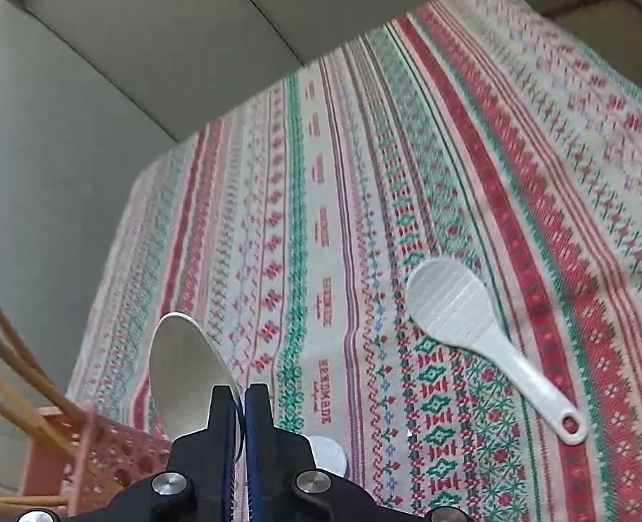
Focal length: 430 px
How far is the white rice paddle at pixel (478, 338) from me, looking through this camera? (in centimeters)
=> 22.8
Determine whether the basket at pixel (106, 456) is located at a distance greater than 13 cm from the camera. (yes/no)
=> Yes.
What is the distance between the camera and the patterned tablecloth at pixel (555, 242)? (in centimeters)
=> 23.8
Which is the more faraway one, the point at (180, 465) or the white spoon at pixel (185, 369)?
=> white spoon at pixel (185, 369)
Find the depth of the point at (323, 453). (in centimeters)
=> 23.8
